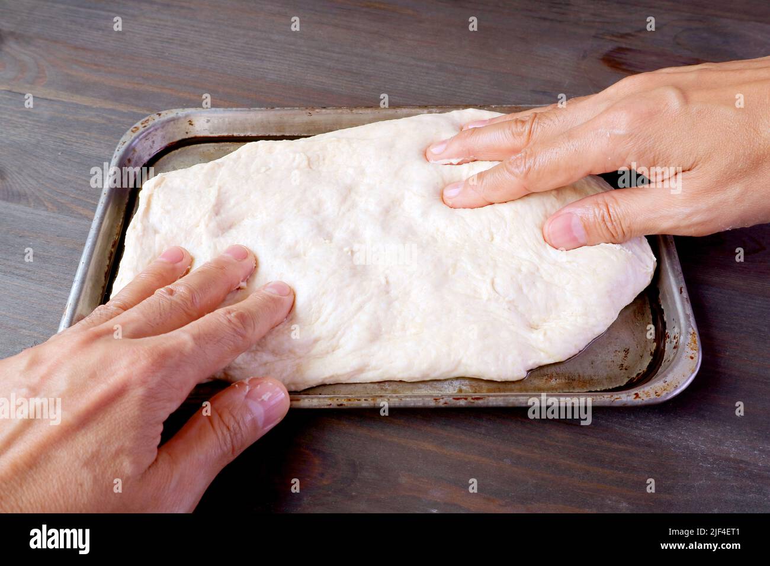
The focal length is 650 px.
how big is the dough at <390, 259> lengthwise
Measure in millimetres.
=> 223
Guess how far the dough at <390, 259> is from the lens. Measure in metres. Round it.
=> 0.29
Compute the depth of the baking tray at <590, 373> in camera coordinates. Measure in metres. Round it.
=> 0.29
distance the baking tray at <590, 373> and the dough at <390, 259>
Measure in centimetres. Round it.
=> 10
